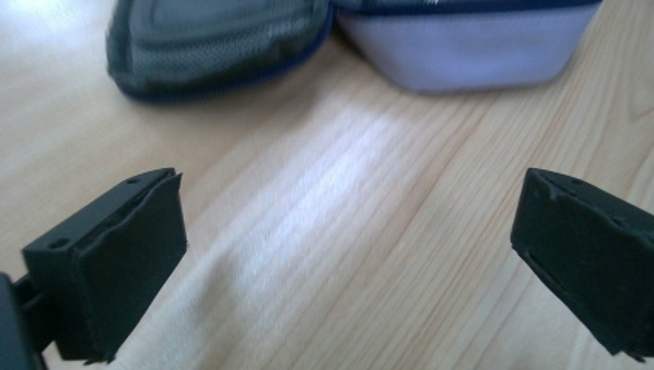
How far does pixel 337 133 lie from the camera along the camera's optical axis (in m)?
0.148

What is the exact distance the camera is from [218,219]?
0.126 meters

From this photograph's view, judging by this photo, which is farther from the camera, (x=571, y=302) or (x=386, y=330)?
(x=386, y=330)

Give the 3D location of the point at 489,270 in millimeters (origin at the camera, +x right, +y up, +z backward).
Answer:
(61, -32, -124)

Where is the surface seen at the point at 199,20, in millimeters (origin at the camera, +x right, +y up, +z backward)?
(-55, 71, -143)

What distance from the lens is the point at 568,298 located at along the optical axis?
7.3 centimetres

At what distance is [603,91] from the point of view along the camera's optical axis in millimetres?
171

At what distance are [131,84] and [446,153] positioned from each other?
0.136m

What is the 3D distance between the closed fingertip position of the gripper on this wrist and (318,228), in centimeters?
2.5

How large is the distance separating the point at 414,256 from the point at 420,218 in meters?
0.016

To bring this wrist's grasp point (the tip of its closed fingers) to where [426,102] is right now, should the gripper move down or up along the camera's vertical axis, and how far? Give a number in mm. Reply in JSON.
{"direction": "up", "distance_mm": 41}

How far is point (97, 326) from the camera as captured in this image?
0.060 m

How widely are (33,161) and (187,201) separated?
0.214ft

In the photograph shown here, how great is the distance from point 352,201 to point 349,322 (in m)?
0.045

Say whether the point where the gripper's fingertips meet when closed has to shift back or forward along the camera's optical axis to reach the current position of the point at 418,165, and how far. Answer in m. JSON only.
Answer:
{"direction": "forward", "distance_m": 0.031}

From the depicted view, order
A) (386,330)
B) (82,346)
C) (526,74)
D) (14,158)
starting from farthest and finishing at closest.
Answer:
(526,74), (14,158), (386,330), (82,346)

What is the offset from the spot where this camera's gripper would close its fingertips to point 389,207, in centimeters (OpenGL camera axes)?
(1.5, -0.7, -2.2)

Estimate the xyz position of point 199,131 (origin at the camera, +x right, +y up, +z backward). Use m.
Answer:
(-0.055, 0.023, -0.144)

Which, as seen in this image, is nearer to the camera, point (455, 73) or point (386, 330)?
point (386, 330)

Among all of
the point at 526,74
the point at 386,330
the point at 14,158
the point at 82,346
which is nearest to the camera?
the point at 82,346

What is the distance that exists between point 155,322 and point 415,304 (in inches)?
3.45

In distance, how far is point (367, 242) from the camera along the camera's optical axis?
0.126m

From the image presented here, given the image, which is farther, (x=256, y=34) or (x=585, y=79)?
(x=585, y=79)

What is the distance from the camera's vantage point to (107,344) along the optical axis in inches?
2.46

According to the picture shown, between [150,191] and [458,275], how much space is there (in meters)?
0.105

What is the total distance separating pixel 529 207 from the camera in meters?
0.082

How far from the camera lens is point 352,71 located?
0.166 meters
